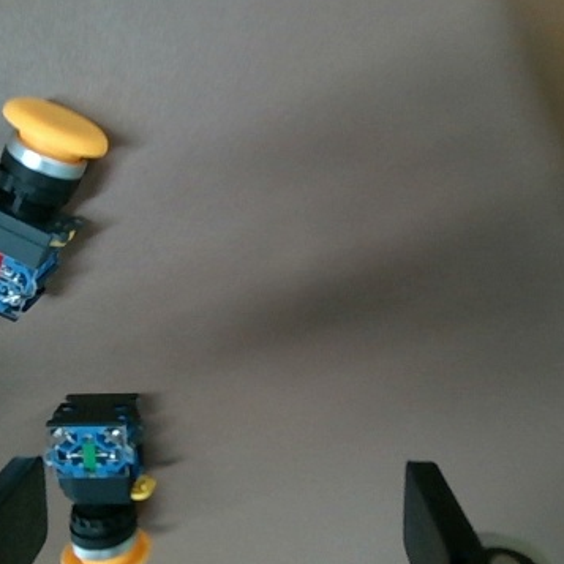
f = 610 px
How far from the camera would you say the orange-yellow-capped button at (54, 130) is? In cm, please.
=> 21.3
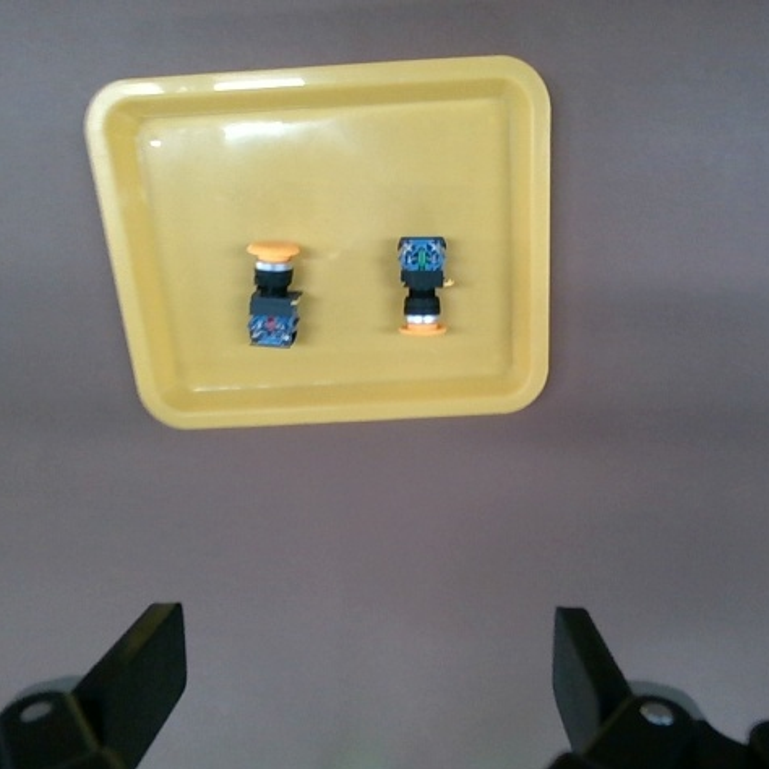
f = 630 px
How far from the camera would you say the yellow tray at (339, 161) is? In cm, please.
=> 48.2
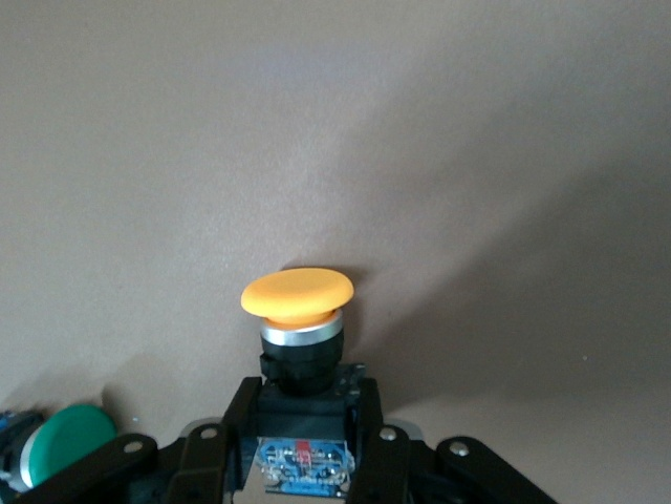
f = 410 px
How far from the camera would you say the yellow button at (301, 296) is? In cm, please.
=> 13.3
